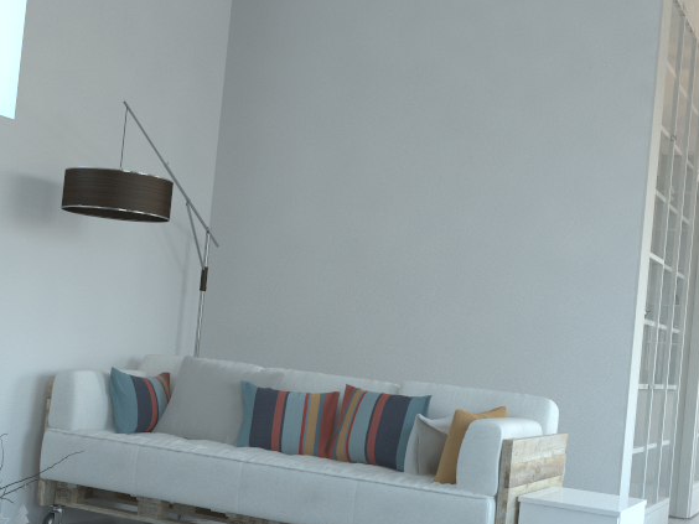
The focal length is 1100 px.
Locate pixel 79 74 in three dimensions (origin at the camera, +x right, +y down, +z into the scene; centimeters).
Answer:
(-126, -87, 517)

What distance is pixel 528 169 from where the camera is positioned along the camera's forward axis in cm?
581

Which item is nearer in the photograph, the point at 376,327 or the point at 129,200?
the point at 129,200

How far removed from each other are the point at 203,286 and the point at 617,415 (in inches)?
88.9

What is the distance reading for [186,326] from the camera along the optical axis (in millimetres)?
6068

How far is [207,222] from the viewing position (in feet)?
20.3

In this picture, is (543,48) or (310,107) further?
(310,107)

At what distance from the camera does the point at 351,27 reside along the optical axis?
20.9 feet

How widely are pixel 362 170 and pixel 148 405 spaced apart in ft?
6.30

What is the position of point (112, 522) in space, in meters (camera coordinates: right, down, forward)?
(-1.18, 1.29, 5.40)

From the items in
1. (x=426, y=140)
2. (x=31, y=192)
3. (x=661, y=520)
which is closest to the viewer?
(x=31, y=192)

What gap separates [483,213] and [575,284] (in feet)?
2.06

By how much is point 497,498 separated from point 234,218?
301 cm

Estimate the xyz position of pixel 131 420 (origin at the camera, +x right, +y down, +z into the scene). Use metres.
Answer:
(-1.00, 0.73, 5.02)

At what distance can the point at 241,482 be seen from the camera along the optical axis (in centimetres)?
441

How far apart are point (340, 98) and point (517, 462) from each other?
9.50ft

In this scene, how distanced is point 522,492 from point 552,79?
2.49 meters

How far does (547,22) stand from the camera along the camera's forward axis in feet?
19.2

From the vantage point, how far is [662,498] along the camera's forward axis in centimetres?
664

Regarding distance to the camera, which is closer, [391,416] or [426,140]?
[391,416]

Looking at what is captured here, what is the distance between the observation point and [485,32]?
600cm

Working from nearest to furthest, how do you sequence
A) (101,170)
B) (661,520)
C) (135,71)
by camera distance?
(101,170), (135,71), (661,520)

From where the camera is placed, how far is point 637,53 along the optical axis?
222 inches
